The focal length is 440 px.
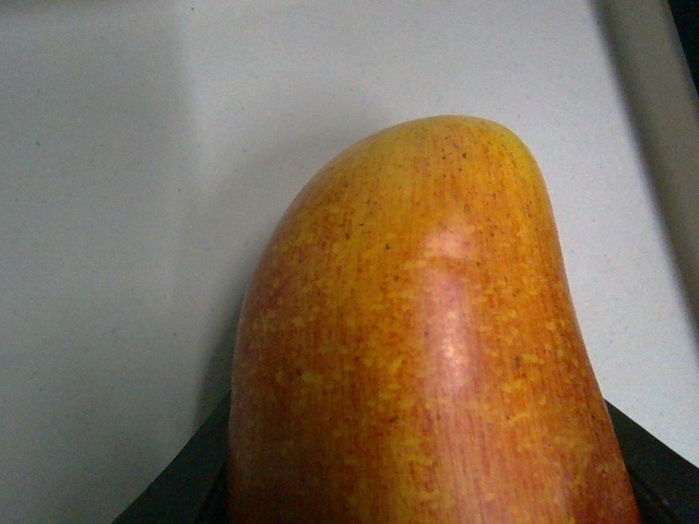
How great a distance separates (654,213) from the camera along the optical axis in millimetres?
117

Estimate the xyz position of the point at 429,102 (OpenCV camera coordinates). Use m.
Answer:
(0.018, -0.045, 0.116)

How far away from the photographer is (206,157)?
0.11 metres

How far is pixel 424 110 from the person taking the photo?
0.12 m

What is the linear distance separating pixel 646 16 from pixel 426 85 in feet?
0.19

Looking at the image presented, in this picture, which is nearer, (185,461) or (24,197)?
(185,461)

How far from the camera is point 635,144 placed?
0.12 meters

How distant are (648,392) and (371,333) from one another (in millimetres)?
90

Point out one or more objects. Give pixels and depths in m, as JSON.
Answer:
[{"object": "dark red mango", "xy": [426, 349], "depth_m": 0.055}]

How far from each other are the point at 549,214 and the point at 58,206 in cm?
10.8

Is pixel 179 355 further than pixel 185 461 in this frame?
Yes

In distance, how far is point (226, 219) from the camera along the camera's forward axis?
106mm

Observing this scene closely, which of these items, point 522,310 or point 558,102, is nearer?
point 522,310

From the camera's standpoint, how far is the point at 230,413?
0.224 feet

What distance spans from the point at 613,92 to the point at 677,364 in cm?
7.5

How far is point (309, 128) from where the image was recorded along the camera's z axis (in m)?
0.11

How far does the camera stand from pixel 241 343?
67 mm

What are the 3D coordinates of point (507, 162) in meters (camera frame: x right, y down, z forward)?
(0.023, -0.017, 0.068)
